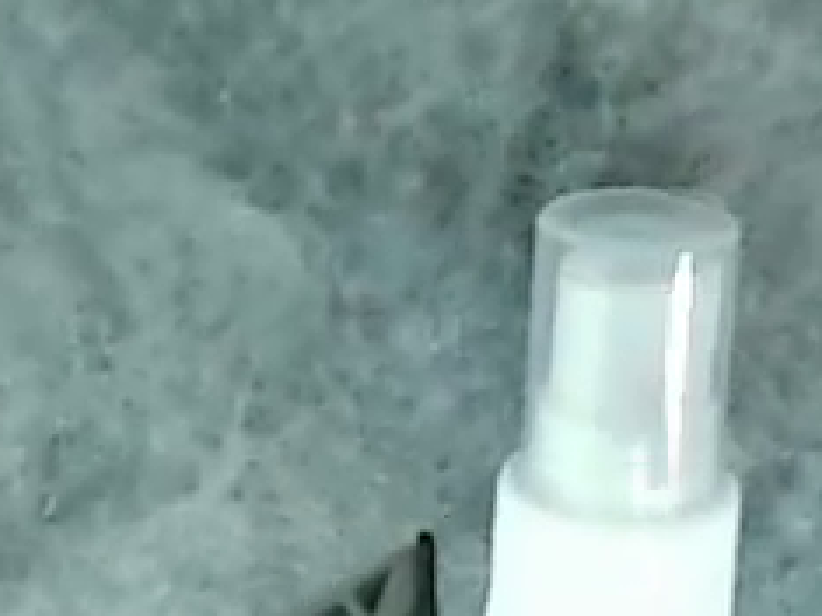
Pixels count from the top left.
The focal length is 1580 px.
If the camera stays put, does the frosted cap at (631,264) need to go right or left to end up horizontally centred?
Left.

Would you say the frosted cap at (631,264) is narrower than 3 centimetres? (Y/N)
Y.

